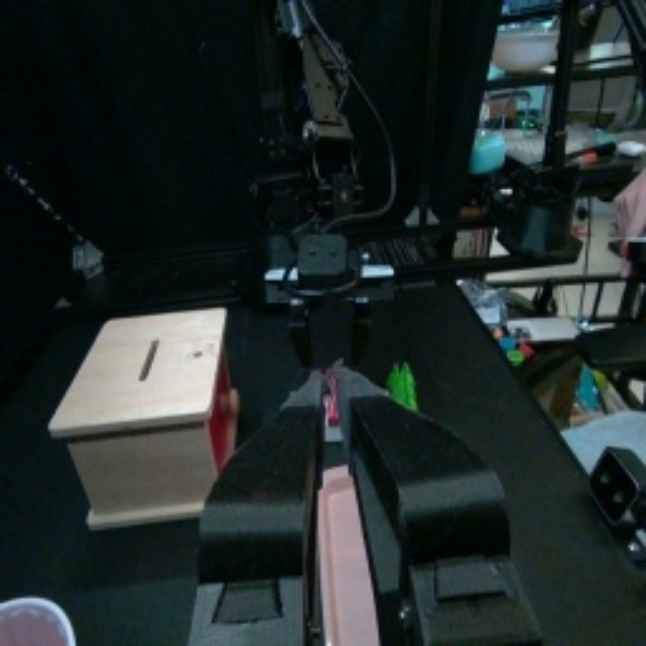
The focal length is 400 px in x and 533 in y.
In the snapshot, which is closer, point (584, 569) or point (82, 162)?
point (584, 569)

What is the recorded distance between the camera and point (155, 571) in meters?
0.372

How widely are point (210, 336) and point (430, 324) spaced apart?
13.59 inches

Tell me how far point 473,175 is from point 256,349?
55.7 centimetres

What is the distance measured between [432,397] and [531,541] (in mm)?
171

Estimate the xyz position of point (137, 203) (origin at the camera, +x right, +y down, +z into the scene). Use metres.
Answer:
(-0.395, -0.195, 0.832)

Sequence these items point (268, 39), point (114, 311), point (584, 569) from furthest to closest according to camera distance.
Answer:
1. point (114, 311)
2. point (268, 39)
3. point (584, 569)

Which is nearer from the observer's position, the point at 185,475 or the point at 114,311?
the point at 185,475

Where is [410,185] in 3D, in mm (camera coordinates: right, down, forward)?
(186, -229, 857)

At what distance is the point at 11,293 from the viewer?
0.627 m

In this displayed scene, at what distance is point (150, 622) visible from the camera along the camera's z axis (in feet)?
1.113

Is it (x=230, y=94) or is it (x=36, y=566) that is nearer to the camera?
(x=36, y=566)

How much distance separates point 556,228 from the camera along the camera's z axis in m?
0.629

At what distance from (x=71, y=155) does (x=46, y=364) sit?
359 millimetres

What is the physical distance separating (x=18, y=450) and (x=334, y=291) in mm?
427

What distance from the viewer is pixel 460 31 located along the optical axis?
752mm

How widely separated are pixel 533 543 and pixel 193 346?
0.368m

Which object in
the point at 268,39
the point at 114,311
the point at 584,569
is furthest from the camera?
the point at 114,311

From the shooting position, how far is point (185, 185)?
83.0 cm

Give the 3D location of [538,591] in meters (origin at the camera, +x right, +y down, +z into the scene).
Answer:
(0.184, 0.171, 0.335)

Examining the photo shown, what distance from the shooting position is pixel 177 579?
1.199 feet

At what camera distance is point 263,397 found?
0.531m

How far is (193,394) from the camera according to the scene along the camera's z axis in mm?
374
